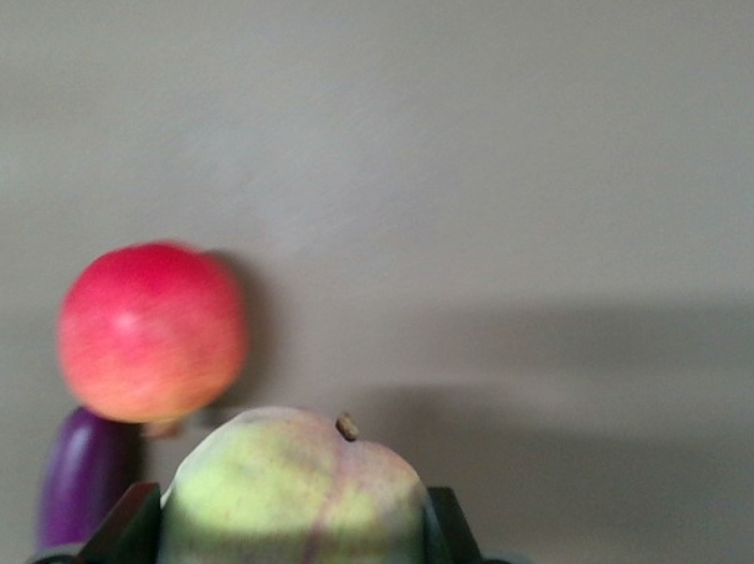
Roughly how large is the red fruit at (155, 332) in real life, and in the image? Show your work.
Real size ≈ 7.4 cm
Edge pixels: (58, 332), (246, 332)
Apparent size = 246 − 58 = 188 px
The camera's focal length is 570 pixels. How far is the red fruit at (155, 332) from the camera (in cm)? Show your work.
Distance = focal length × real size / apparent size = 570 × 7.4 / 188 = 22.4 cm
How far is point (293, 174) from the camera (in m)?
0.266
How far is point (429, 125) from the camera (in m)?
0.251
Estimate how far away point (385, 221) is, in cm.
25.9
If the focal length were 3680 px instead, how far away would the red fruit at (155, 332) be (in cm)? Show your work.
Distance = focal length × real size / apparent size = 3680 × 7.4 / 188 = 144.9 cm
